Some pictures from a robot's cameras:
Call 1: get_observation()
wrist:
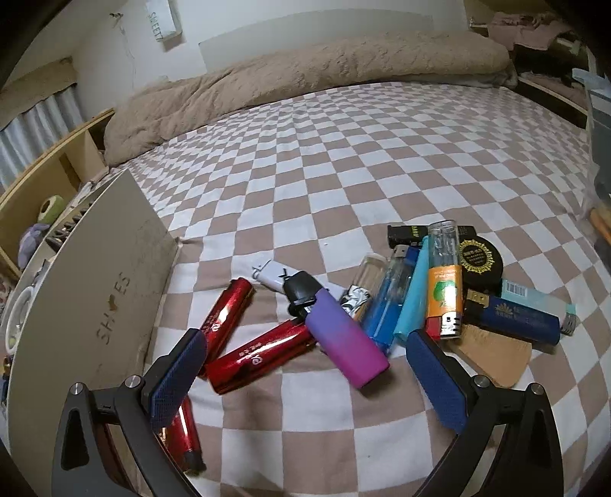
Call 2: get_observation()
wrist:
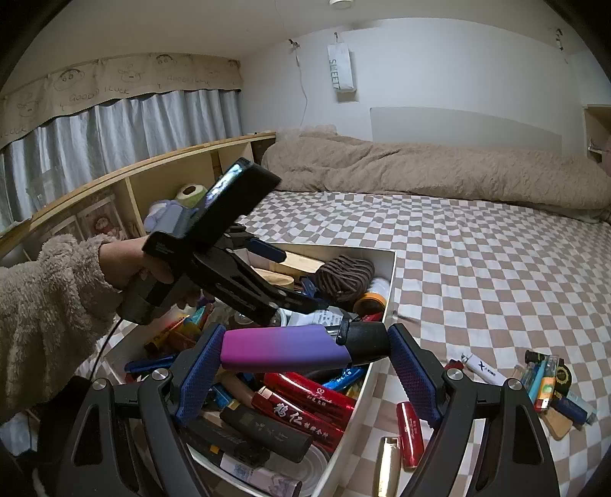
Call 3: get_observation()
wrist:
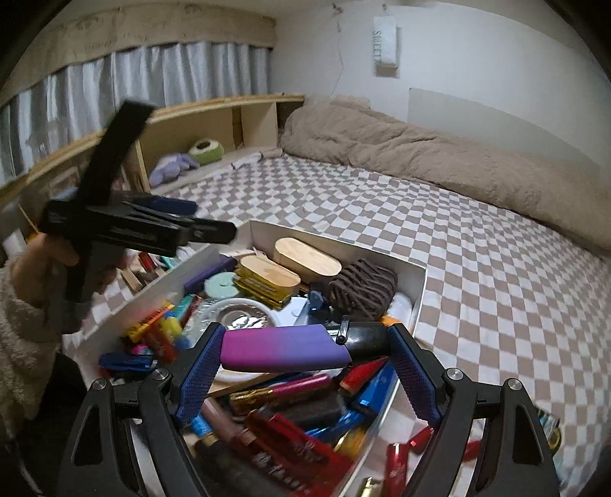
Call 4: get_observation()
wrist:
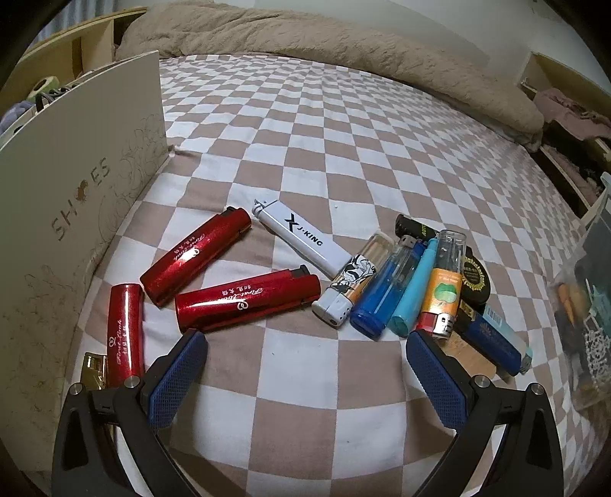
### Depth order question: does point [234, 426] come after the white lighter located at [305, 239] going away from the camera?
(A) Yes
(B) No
B

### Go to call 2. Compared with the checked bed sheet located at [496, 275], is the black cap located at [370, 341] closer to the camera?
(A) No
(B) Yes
B

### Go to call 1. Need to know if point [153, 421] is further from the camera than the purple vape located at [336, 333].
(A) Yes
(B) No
B

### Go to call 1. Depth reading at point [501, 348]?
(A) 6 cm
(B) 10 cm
B

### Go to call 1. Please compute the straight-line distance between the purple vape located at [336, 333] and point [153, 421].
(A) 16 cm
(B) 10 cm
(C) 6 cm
B

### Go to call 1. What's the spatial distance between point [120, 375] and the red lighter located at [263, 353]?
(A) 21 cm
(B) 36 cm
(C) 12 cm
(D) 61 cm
C

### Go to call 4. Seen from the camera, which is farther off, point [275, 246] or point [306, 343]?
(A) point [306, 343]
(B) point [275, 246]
B

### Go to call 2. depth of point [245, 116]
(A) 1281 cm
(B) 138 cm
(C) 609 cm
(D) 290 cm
B

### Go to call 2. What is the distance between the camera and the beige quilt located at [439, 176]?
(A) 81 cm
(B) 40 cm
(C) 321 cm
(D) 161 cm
A

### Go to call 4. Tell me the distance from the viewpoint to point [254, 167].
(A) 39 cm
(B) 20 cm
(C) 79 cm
B

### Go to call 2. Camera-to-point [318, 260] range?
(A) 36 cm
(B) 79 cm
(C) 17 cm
A

